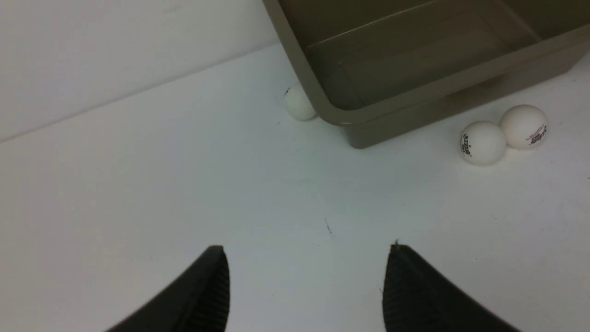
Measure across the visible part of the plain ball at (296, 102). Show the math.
Real size: about 3.7 cm
Opposite edges: (289, 88), (305, 120)
Size in the image = sqrt((305 - 289)^2 + (120 - 88)^2) = 36 px
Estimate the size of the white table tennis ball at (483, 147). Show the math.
Real size: about 4.0 cm
Opposite edges: (483, 121), (483, 165)
Size in the image = 165 - 121 = 44 px
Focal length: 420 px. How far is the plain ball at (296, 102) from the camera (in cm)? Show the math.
Depth = focal length * real size / size in the image = 420 * 3.7 / 36 = 43.2 cm
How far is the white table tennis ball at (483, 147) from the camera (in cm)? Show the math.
Depth = focal length * real size / size in the image = 420 * 4.0 / 44 = 38.2 cm
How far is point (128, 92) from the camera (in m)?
0.514
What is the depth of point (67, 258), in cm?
40.7
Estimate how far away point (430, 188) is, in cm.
39.0
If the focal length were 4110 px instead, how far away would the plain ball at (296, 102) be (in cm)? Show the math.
Depth = focal length * real size / size in the image = 4110 * 3.7 / 36 = 422.4 cm
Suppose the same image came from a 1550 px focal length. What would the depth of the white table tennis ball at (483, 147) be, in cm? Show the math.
Depth = focal length * real size / size in the image = 1550 * 4.0 / 44 = 140.9 cm
